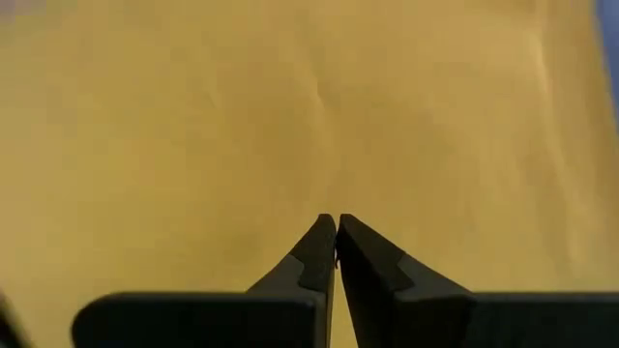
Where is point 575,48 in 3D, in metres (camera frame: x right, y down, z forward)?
(0.106, -0.051, 0.124)

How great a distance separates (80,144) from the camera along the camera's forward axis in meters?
0.13

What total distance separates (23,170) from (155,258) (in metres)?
0.07

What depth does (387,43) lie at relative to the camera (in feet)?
0.40

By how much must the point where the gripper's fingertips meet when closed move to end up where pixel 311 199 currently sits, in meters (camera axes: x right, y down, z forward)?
(-0.010, -0.008, 0.027)

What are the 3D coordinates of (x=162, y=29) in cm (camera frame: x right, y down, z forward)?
(-5.7, -5.7, 12.1)

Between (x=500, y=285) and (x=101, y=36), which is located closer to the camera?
(x=101, y=36)

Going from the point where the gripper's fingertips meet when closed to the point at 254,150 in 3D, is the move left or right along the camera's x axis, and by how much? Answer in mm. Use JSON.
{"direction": "left", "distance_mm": 34}

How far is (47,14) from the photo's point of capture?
0.12 meters

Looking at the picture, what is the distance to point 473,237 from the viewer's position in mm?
141

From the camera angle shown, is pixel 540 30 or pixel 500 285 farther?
pixel 500 285

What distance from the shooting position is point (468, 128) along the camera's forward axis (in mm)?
130

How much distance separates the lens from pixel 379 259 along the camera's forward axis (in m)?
0.07

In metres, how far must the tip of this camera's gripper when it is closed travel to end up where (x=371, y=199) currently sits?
0.03

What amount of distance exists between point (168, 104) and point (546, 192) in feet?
0.55

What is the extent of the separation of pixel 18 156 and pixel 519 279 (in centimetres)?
22.9

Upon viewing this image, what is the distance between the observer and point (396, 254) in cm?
7.4

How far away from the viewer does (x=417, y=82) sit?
12.6 cm

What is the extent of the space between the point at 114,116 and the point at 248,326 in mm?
126

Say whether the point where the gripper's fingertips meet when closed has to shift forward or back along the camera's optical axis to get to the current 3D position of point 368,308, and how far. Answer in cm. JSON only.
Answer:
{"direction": "back", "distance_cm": 3.7}

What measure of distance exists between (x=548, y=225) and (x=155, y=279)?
0.18 metres

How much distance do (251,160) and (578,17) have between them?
14.2 centimetres

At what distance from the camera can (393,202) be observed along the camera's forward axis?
13.7 cm

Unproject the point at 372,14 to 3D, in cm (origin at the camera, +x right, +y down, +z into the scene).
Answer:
(2.4, -6.2, 12.0)
